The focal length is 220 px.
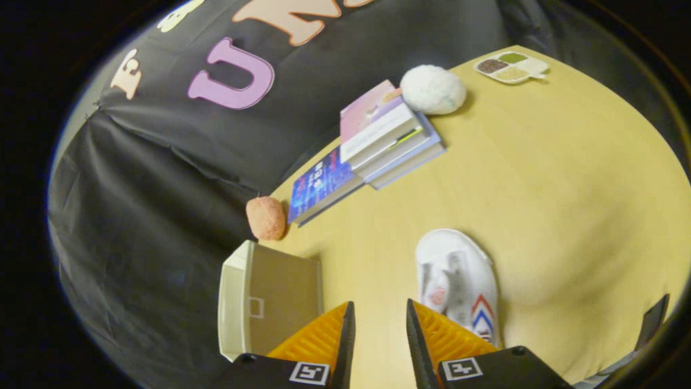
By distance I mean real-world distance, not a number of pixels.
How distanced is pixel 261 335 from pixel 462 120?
21.97 inches

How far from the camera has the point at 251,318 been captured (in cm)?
27.0

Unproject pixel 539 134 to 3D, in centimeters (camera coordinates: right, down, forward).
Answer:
(28.7, -12.0, 23.4)

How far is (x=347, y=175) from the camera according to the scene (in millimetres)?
485

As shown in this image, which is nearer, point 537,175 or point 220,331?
point 537,175

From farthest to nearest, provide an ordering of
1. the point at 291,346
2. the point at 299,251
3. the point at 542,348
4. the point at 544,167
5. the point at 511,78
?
1. the point at 299,251
2. the point at 511,78
3. the point at 544,167
4. the point at 542,348
5. the point at 291,346

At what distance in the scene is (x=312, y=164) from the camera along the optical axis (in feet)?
2.498

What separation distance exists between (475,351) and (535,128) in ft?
1.202

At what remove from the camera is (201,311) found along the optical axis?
1.924 feet

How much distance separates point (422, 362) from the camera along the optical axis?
0.061 meters

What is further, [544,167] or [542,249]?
[544,167]

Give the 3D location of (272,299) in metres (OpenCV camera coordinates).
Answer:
(-0.129, 0.194, 0.321)

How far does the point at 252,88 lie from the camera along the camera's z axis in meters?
0.644

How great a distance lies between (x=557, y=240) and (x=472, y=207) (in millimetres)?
132

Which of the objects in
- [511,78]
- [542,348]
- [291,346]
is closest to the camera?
[291,346]

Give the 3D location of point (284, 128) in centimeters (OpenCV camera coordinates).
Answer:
(-23.8, -28.9, 80.0)

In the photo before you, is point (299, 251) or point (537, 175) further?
point (299, 251)

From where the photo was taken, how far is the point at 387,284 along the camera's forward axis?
12.41 inches

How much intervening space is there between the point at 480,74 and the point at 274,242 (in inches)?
32.39

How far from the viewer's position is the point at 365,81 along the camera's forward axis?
2.061ft

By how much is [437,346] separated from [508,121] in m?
0.393

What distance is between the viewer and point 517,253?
0.634 ft

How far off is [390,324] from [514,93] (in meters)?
0.532
